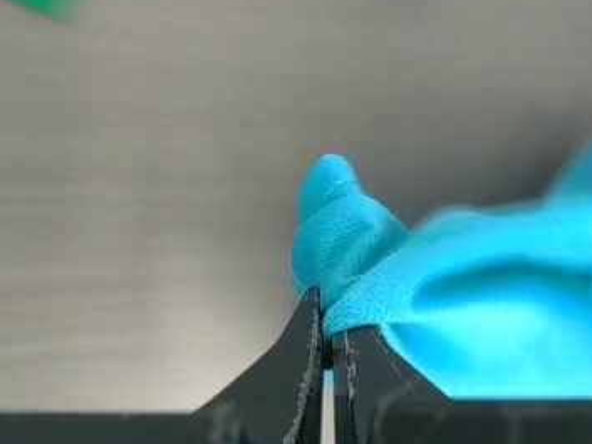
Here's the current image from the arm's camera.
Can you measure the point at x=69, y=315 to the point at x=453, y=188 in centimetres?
approx. 27.5 cm
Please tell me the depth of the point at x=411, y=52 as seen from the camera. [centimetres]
approx. 48.5 cm
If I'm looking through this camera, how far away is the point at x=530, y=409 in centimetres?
approx. 3.3 cm
